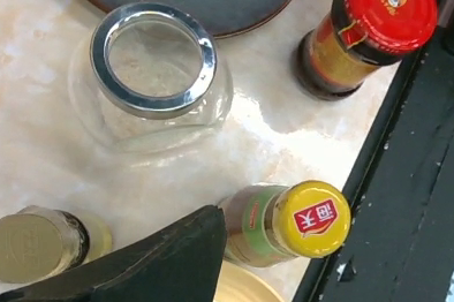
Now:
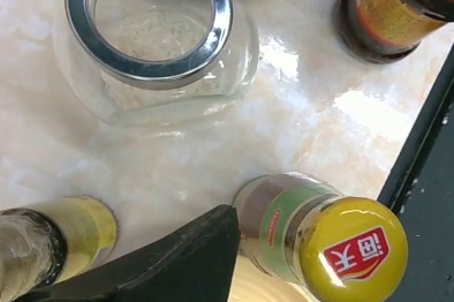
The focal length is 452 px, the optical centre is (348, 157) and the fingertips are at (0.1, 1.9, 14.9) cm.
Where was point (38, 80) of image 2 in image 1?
[43, 116]
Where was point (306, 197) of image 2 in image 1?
[281, 188]
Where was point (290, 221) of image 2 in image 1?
[267, 207]
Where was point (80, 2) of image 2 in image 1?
[101, 51]
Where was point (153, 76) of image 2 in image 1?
[154, 108]
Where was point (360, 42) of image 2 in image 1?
[313, 83]
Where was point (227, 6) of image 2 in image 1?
[213, 56]
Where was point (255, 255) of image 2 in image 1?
[239, 247]
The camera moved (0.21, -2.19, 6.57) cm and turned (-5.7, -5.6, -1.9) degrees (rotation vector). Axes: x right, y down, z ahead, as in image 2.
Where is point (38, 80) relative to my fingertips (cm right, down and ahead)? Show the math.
Same point in image 1: (43, 116)
Lens distortion: small
With the camera's turn undone = (43, 116) rotated by (5.7, 5.6, 1.9) degrees = (102, 65)
Disparity in x = 102 − 38 = 64 px
Pixels from centre = 102 − 348 = -246 px
Depth = (focal length × move right − pixels from centre × move ahead) ÷ disparity = (452 × 0.21 − (-246) × 6.57) ÷ 64 = (94.92 − (-1616.22)) ÷ 64 = 1711.14 ÷ 64 = 26.7 cm
Right of the camera ≈ -18.6 cm
Down from the camera ≈ -4.6 cm
Offset = (right, down, depth) − fingertips = (-18.6, -4.6, 26.7) − (0.1, 1.9, 14.9) = (-18.7, -6.5, 11.8) cm
Between the fingers? no
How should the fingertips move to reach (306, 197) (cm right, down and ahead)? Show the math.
Same point in image 1: (281, 188)
Lens distortion: small
With the camera's turn undone = (281, 188) rotated by (5.7, 5.6, 1.9) degrees = (326, 141)
Disparity in y = 141 − 197 = -56 px
Pixels from centre = 141 − 157 = -16 px
Depth = (focal length × move down − pixels from centre × move ahead) ÷ disparity = (452 × (-2.19) − (-16) × 6.57) ÷ (-56) = (-989.88 − (-105.12)) ÷ (-56) = -884.76 ÷ (-56) = 15.8 cm
Right of the camera = (x − centre x) × depth ÷ focal length = (306 − 348) × 15.8 ÷ 452 = -1.5 cm
Down from the camera = (y − centre y) × depth ÷ focal length = (197 − 157) × 15.8 ÷ 452 = 1.4 cm
Offset = (right, down, depth) − fingertips = (-1.5, 1.4, 15.8) − (0.1, 1.9, 14.9) = (-1.6, -0.5, 0.9) cm
Between the fingers? maybe
